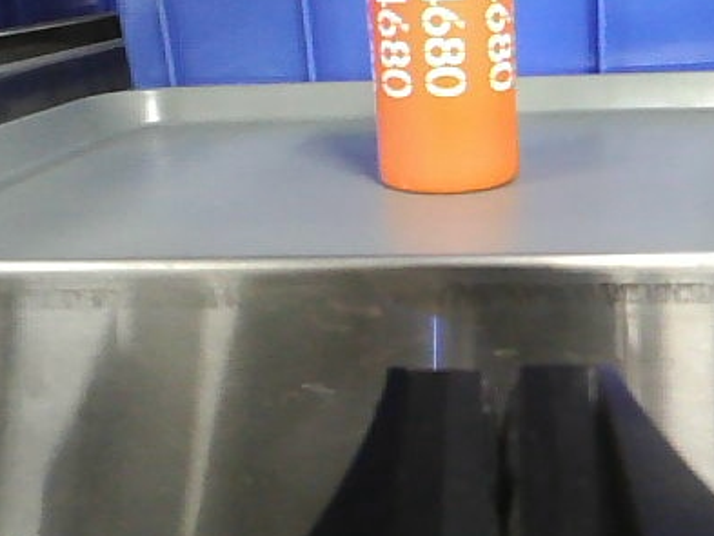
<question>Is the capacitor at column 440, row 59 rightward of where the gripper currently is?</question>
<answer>nope</answer>
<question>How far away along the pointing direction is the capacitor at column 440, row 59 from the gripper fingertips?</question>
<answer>16.1 centimeters</answer>
